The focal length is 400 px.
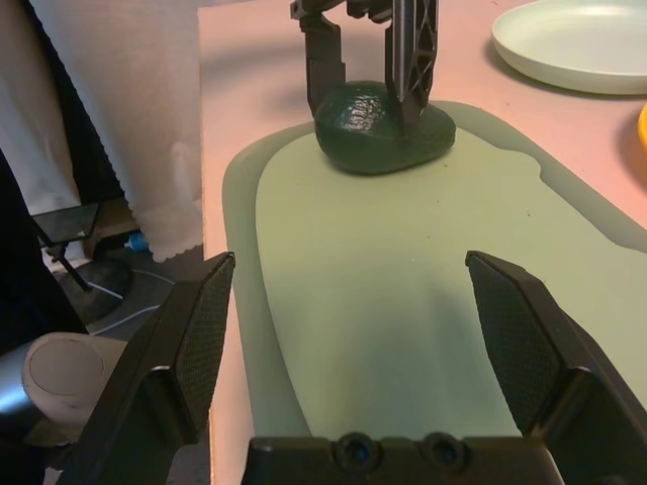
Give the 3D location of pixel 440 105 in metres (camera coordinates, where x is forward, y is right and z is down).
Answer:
(0.334, 0.103, -0.115)

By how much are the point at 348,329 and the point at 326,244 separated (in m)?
0.06

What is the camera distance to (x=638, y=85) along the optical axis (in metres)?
0.30

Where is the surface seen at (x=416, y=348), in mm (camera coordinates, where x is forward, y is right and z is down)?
(182, 45, 49)

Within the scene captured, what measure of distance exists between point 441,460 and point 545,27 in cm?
47.4

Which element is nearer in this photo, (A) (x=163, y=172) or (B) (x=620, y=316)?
(B) (x=620, y=316)

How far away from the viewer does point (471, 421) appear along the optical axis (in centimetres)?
15.7

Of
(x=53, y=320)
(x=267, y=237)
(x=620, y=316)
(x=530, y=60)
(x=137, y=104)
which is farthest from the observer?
(x=137, y=104)

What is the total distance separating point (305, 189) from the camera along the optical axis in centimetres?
27.1

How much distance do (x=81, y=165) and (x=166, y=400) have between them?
3.708 feet

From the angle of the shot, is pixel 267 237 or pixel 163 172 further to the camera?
pixel 163 172

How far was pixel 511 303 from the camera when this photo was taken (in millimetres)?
100

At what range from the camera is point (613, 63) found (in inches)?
13.43

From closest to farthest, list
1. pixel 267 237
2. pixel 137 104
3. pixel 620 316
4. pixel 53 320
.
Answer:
pixel 620 316 < pixel 267 237 < pixel 53 320 < pixel 137 104

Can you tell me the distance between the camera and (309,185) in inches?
10.75

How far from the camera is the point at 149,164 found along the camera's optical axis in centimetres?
103.3

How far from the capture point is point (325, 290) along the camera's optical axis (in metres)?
0.21

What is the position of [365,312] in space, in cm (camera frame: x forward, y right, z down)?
(19.8, 2.4, 3.5)

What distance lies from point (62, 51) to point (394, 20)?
88.4 cm

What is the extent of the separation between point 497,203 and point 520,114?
0.382 feet

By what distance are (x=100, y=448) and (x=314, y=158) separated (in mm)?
253

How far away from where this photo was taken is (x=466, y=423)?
0.515 feet

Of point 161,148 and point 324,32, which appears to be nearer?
point 324,32
